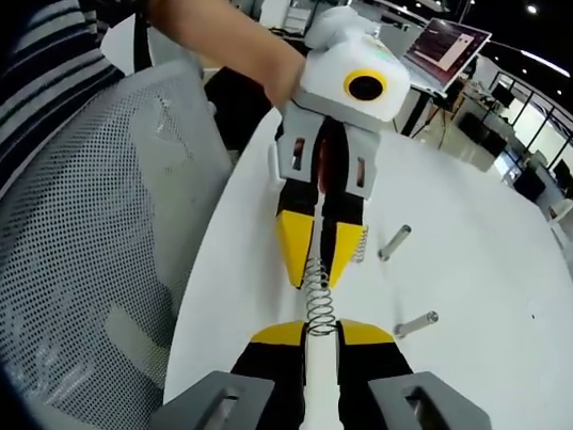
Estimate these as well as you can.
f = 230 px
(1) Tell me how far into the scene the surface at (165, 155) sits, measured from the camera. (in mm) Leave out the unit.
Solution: 214
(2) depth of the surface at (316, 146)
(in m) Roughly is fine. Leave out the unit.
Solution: 0.16
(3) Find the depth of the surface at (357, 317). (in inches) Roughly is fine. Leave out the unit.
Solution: 8
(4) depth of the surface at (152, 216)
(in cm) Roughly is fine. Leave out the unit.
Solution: 21
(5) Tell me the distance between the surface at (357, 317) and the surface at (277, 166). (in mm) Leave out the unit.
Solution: 165
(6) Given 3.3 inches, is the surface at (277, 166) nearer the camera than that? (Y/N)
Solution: N
